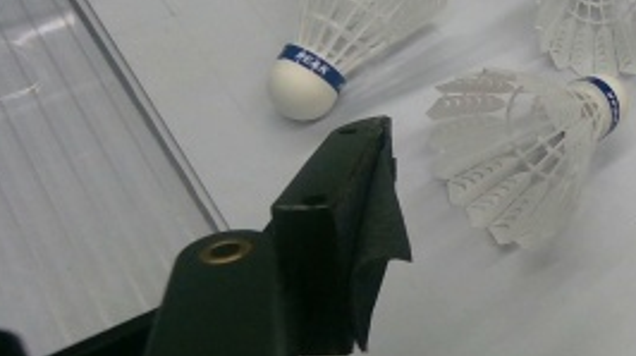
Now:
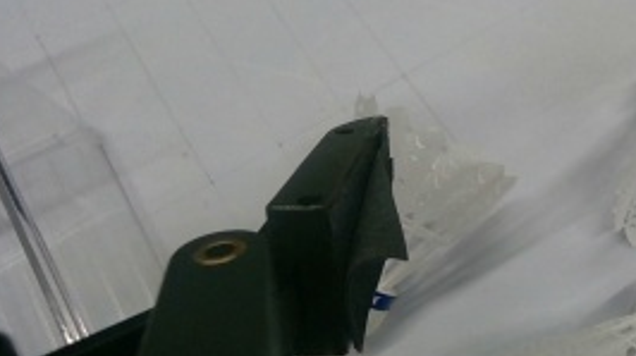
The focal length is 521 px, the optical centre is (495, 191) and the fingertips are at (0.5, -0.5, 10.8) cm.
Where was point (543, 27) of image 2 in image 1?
out of view
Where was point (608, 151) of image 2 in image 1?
[533, 7]
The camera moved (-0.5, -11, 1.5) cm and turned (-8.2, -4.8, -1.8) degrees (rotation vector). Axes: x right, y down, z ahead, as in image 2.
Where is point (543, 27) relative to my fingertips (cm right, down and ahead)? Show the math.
Same point in image 1: out of view, so can't triangulate
Estimated depth: about 24.6 cm
Right of the camera = (x - centre x) * depth / focal length = (543 - 495) * 24.6 / 521 = 2.3 cm
Down from the camera = (y - centre y) * depth / focal length = (27 - 191) * 24.6 / 521 = -7.7 cm
From the fingertips = (right, down, depth) - fingertips = (2.3, -7.7, 24.6) - (0.5, -0.5, 10.8) = (1.8, -7.2, 13.8) cm
Between the fingers? no
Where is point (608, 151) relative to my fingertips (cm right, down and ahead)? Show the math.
Same point in image 1: (533, 7)
Lens distortion: small
Without the rotation = (533, 7) rotated by (8.2, 4.8, 1.8) degrees = (589, -82)
Disparity in y = -82 - 151 = -233 px
Pixels from centre = -82 - 191 = -273 px
Depth = (focal length * move down - pixels from centre * move ahead) / disparity = (521 * (-11) - (-273) * 1.5) / (-233) = (-5731 - (-409.5)) / (-233) = -5321.5 / (-233) = 22.8 cm
Right of the camera = (x - centre x) * depth / focal length = (608 - 495) * 22.8 / 521 = 4.9 cm
Down from the camera = (y - centre y) * depth / focal length = (151 - 191) * 22.8 / 521 = -1.8 cm
From the fingertips = (right, down, depth) - fingertips = (4.9, -1.8, 22.8) - (0.5, -0.5, 10.8) = (4.4, -1.3, 12.0) cm
Between the fingers? no
